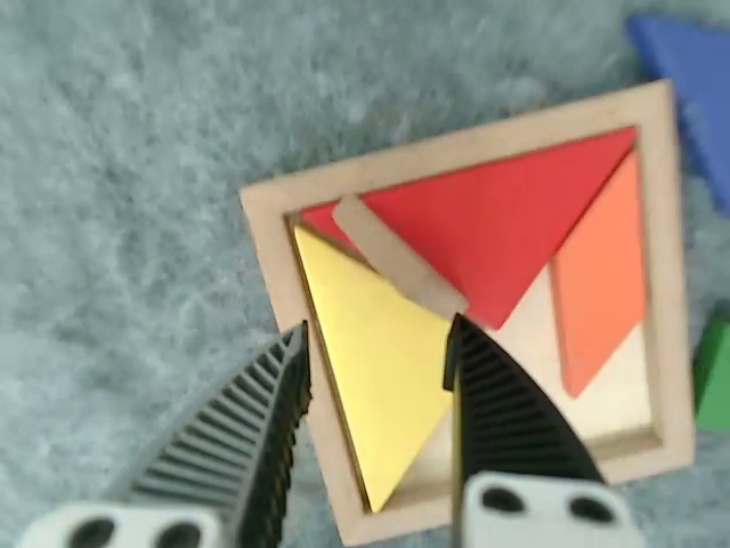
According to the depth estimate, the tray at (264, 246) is 13.4 cm from the camera.
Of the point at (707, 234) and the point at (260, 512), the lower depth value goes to the point at (260, 512).
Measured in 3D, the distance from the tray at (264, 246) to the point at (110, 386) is 6.4 cm.
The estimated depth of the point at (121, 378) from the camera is 15.0 cm.
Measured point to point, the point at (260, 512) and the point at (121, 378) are 8.7 cm apart.
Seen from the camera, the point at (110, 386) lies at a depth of 15.1 cm.
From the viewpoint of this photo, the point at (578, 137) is 12.8 cm away.
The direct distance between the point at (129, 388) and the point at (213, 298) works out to 3.8 cm.
